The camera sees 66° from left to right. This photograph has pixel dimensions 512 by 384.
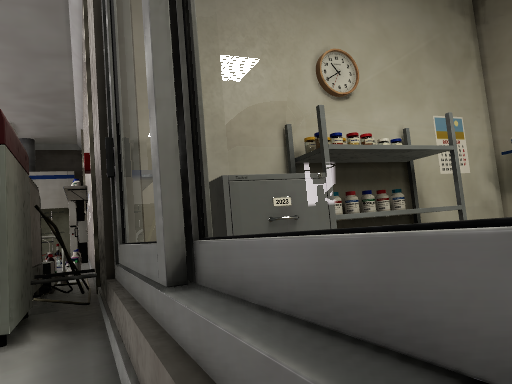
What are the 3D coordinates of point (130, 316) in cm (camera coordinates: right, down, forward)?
(-18.4, 18.3, 57.8)

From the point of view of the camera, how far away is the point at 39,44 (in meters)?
3.470

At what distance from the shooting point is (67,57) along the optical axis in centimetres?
375.3

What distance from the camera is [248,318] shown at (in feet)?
0.943

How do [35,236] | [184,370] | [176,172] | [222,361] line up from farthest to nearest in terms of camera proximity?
[35,236]
[176,172]
[184,370]
[222,361]

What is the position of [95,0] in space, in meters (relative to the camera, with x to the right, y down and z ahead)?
(-0.521, -0.621, 1.276)

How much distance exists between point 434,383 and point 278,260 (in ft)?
0.483

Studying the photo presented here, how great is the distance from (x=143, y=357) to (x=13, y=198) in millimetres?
841

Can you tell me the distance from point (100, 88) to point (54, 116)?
15.714 ft

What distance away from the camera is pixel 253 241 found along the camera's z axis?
0.326m

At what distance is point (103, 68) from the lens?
1.260m

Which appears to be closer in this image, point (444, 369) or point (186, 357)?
point (444, 369)

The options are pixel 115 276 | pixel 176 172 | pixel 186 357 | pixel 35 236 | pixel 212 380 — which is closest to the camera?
pixel 212 380

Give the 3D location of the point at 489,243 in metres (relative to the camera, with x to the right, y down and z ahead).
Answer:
(0.081, 0.018, 0.136)

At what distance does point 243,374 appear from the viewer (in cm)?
23.3

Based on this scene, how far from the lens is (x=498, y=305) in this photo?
0.440 feet

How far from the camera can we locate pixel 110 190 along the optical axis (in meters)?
1.222

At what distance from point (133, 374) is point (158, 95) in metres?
0.375

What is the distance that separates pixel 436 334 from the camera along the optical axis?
159 mm

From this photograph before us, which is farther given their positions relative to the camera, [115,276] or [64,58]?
[64,58]

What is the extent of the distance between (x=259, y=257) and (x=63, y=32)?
3.680m

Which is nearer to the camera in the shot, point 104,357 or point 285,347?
point 285,347

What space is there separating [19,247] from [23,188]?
227mm
